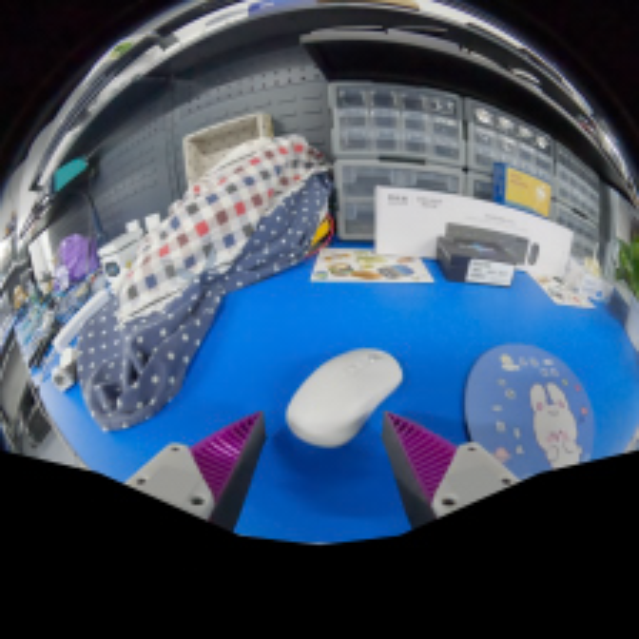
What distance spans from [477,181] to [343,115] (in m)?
0.314

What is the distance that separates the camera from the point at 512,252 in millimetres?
407

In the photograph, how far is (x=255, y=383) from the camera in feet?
0.802

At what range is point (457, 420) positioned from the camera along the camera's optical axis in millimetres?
188

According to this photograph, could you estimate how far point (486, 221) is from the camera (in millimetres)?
388

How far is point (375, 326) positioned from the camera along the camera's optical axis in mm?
307

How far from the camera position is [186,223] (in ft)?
1.048

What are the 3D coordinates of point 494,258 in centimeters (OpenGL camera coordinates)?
(31.3, 10.8, -35.6)

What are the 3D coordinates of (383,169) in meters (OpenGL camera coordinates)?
(0.130, 0.305, -0.434)

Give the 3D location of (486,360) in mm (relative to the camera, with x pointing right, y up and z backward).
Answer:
(190, -48, -237)

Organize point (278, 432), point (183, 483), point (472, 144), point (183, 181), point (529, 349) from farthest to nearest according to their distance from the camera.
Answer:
point (183, 181), point (472, 144), point (529, 349), point (278, 432), point (183, 483)

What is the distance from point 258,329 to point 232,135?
1.972 ft

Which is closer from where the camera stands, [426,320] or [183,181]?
[426,320]

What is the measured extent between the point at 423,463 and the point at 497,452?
0.134 meters

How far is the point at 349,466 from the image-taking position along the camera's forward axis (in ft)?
0.555

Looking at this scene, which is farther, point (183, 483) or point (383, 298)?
point (383, 298)

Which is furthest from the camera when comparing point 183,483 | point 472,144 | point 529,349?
point 472,144

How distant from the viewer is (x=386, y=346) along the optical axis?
27.7cm

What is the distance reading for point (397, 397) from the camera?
0.719 ft

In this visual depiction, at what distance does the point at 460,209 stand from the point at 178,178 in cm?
84.1

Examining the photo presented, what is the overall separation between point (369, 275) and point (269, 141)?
36.5 centimetres

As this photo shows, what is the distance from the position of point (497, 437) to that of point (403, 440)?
13.1 centimetres

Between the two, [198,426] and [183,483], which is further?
[198,426]
